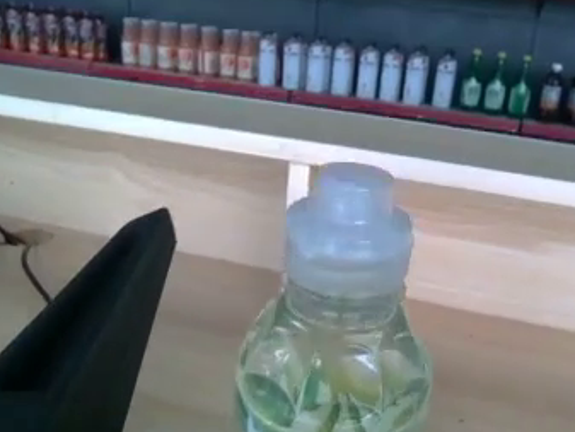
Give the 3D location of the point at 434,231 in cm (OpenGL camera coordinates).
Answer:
(12.5, -1.3, -46.0)

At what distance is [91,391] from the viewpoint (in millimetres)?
84

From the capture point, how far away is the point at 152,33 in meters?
1.95

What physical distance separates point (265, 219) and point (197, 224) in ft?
0.24

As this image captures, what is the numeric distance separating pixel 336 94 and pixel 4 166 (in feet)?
4.50

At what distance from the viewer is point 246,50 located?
6.243ft

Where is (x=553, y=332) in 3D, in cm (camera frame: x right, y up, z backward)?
(22.9, -10.0, -44.9)

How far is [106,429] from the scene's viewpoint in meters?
0.09

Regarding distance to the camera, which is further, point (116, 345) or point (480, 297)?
point (480, 297)

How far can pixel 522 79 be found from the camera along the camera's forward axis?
1698 millimetres

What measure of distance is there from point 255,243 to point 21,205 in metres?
0.28

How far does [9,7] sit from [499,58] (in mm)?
1628

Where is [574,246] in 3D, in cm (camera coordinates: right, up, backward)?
(22.9, -2.4, -42.1)

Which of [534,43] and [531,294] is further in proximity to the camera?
[534,43]

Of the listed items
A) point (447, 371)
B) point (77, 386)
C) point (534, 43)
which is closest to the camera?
point (77, 386)

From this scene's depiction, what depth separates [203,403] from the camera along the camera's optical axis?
0.37m

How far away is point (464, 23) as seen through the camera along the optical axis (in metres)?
1.79

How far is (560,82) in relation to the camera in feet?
5.39

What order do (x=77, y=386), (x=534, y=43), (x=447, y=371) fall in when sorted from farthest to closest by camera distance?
(x=534, y=43)
(x=447, y=371)
(x=77, y=386)

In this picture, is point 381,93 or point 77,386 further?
point 381,93

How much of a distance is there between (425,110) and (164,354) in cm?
150.8

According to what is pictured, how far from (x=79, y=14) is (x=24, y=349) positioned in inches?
83.46

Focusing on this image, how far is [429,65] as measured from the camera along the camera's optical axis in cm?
184.1
